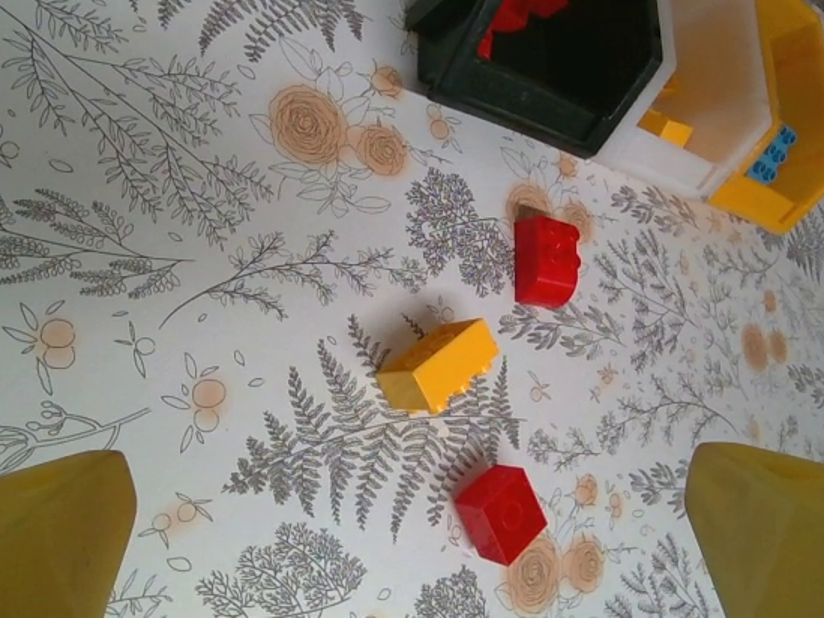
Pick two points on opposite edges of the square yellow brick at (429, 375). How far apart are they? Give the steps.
Physical span ≈ 5.6 cm
Opposite edges: (389, 404), (490, 333)
Span in pixels = √((490 − 389)² + (404 − 333)²) = 123 px
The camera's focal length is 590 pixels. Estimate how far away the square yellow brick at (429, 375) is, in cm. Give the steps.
Distance = focal length × physical span / span in pixels = 590 × 5.6 / 123 = 26.9 cm
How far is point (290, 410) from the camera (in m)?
0.245
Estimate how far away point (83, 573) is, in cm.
8.1
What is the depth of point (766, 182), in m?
0.472
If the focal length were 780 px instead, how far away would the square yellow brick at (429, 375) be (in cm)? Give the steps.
Distance = focal length × physical span / span in pixels = 780 × 5.6 / 123 = 35.5 cm
